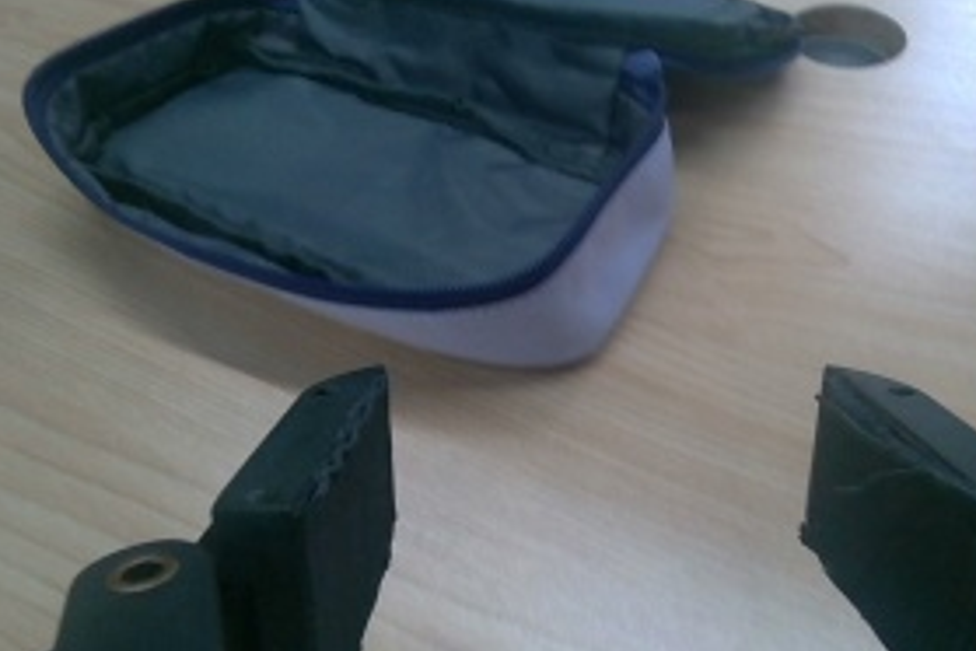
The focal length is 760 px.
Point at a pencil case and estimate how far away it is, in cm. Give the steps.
Location: (376, 138)
Edge pixels: (44, 63), (672, 189)
Size in the image = √((672 - 44)² + (189 - 63)²) = 641 px
Actual size ≈ 21.9 cm
Depth = focal length · actual size / size in the image = 760 · 21.9 / 641 = 26.0 cm
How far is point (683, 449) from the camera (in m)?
0.21
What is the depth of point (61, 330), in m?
0.25
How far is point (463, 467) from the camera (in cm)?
21.1
